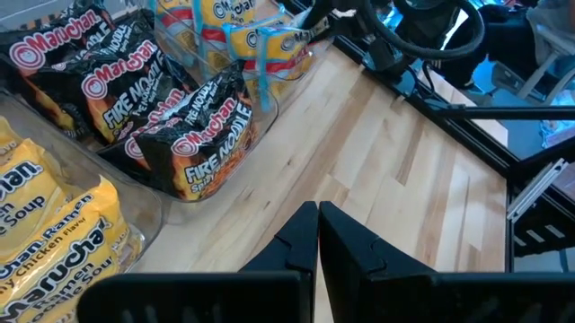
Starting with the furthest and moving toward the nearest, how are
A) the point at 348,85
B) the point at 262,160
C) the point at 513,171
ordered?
the point at 513,171 > the point at 348,85 > the point at 262,160

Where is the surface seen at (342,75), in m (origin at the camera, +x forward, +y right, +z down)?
(0.607, 0.109, -0.185)

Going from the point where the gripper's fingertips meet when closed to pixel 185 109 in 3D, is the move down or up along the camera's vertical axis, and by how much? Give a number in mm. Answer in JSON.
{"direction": "up", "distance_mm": 72}

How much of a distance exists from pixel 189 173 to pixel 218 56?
21.6cm

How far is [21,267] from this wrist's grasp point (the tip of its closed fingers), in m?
0.193

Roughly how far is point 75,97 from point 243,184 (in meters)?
0.207

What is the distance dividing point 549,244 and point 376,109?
59.1 centimetres

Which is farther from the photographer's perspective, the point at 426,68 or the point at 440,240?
the point at 426,68

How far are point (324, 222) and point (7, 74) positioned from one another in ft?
1.113

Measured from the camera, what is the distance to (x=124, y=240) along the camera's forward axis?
9.26 inches

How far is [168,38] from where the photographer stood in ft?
1.324

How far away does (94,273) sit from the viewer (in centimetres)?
21.1

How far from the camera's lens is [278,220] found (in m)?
0.388

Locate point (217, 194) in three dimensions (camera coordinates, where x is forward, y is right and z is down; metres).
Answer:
(0.371, -0.092, 0.038)

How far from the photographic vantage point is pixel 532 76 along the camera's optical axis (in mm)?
2252

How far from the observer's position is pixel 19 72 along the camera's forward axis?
0.265 m

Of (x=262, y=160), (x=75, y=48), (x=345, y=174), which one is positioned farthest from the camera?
(x=345, y=174)

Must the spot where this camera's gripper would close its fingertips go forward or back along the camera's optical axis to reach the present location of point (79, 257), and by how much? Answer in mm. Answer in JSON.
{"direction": "forward", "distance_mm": 88}

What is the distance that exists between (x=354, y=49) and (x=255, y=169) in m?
0.398

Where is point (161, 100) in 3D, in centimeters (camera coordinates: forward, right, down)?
(31.4, -14.0, -6.9)

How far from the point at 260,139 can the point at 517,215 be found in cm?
57.1

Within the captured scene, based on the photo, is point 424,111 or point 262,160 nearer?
point 262,160

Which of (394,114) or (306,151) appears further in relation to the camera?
(394,114)

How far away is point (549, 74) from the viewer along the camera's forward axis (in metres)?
2.229

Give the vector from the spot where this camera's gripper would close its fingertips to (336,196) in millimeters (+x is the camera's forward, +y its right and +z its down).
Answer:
(338, 61, 30)

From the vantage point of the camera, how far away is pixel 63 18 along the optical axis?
289mm

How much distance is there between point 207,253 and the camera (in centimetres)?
33.1
